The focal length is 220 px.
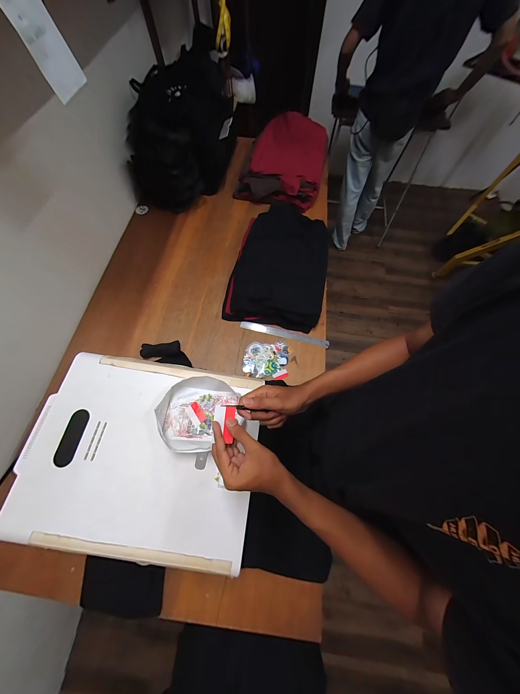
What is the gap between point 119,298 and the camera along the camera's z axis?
899 millimetres

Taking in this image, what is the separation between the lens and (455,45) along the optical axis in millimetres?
1027

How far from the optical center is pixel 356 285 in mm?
1878

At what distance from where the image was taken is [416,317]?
1.807m

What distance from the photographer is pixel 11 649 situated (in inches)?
39.87

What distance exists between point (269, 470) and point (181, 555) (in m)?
0.304

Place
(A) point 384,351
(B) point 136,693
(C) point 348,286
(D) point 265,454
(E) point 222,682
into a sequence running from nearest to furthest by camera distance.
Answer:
(D) point 265,454 → (A) point 384,351 → (E) point 222,682 → (B) point 136,693 → (C) point 348,286

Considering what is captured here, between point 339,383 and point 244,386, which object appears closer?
point 339,383

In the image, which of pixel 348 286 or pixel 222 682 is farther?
pixel 348 286

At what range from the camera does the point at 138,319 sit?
0.837m

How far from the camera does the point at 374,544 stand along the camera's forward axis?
0.321m

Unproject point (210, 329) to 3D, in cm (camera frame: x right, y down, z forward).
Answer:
(-18.1, -6.4, 81.8)

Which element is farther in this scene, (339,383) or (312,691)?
(312,691)

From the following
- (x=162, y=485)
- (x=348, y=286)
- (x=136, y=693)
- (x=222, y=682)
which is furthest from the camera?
(x=348, y=286)

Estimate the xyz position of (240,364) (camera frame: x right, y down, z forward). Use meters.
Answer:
(-0.068, 0.060, 0.780)

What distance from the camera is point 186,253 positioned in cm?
92.4

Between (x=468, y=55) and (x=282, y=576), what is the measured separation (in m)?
3.016

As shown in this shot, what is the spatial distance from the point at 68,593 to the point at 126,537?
0.972 ft

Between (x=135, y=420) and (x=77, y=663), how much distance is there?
1.496 meters

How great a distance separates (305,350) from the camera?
2.625 ft

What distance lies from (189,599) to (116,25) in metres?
1.824

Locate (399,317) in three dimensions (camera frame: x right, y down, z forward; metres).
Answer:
(1.120, -0.240, 1.800)

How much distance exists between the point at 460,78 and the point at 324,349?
7.857 ft
